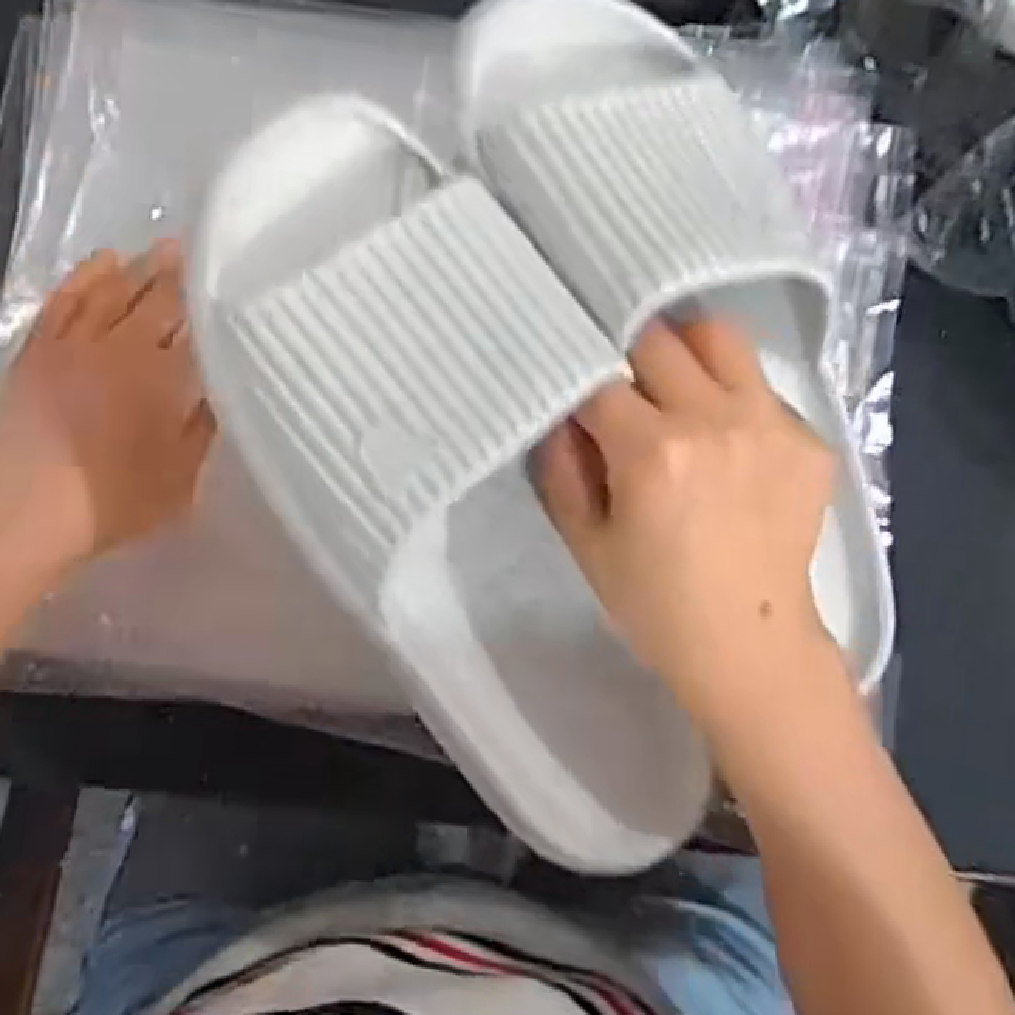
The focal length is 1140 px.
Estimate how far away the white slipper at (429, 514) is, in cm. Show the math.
Opposite edges: (233, 151), (709, 804)
True span across the line of sight ≈ 27.7 cm
Apparent span = √((709 − 233)² + (804 − 151)²) = 808 px
Distance from the camera = focal length × true span ÷ apparent span = 1140 × 27.7 ÷ 808 = 39.1 cm
